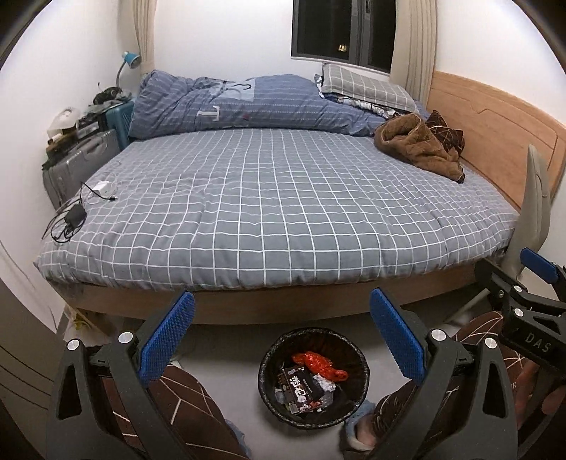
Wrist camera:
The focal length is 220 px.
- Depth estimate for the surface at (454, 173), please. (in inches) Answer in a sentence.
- The depth of the surface at (454, 173) is 28.3 in.
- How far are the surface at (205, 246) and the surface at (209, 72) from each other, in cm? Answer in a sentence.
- The vector from the surface at (205, 246) to the surface at (209, 72) has a length of 136.6 cm.
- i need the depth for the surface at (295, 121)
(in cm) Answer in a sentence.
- The distance from the camera to the surface at (295, 121) is 106.3 cm.
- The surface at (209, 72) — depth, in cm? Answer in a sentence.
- In this image, the depth of the surface at (209, 72) is roughly 112.2 cm.
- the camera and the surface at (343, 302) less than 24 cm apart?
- No.
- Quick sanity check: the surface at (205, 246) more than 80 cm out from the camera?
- No.
